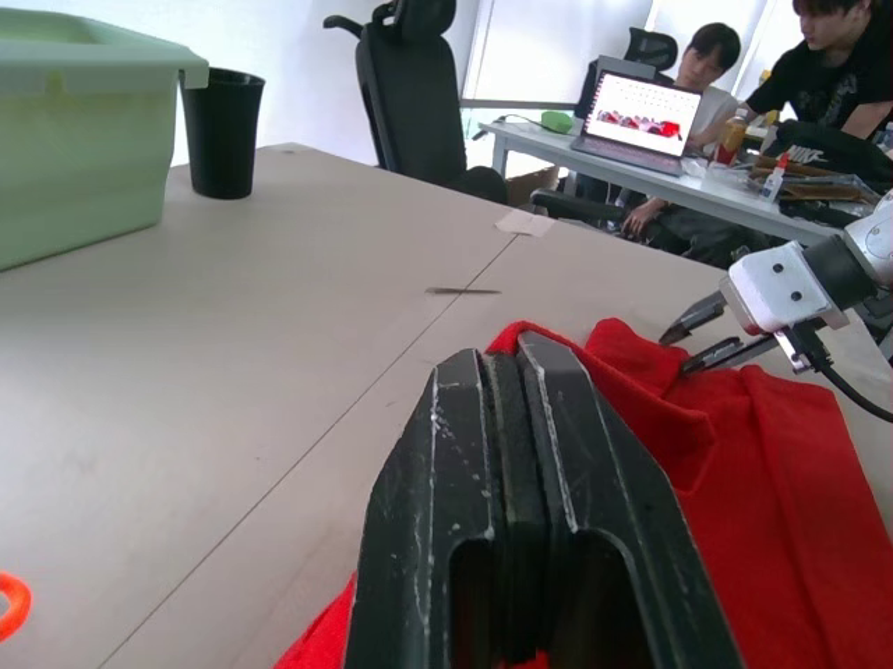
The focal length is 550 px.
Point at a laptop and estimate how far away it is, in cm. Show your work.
Location: (639, 119)
Opposite edges: (590, 109), (688, 134)
Span in the image = sqrt((688 - 590)^2 + (134 - 109)^2) = 101 px
Physical span: about 33.0 cm
Depth = focal length * physical span / span in the image = 550 * 33.0 / 101 = 179.7 cm
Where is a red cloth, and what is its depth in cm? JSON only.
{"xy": [751, 446], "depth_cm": 33.4}
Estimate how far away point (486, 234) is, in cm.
61.4
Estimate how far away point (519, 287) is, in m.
0.518
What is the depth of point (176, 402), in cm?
29.7
